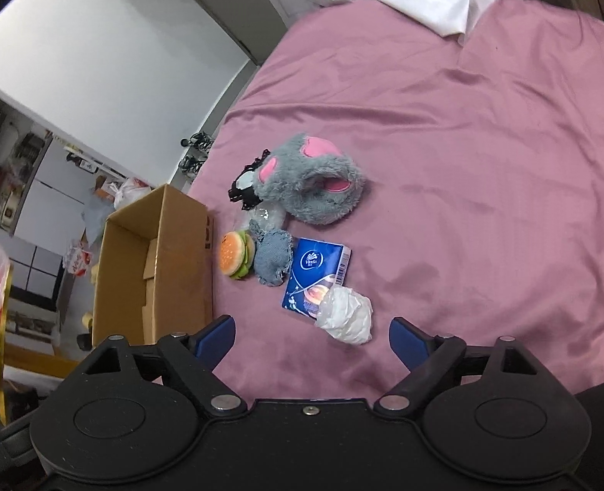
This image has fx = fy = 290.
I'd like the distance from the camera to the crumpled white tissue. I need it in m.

0.210 m.

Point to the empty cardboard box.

(157, 266)

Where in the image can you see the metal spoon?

No metal spoon visible.

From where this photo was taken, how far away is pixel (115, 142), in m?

0.992 m.

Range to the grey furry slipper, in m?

0.241 m.

